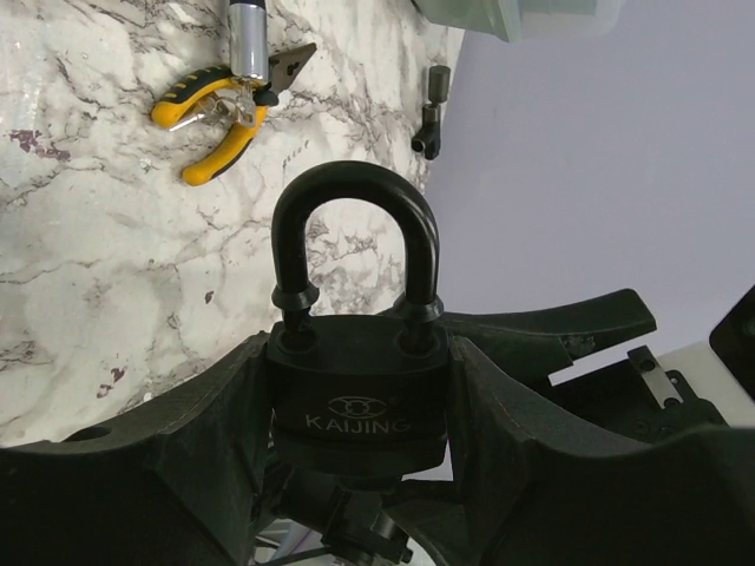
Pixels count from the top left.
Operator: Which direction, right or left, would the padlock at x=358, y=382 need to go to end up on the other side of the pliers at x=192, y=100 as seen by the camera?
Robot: left
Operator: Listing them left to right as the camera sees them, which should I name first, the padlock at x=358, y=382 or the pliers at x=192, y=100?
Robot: the pliers
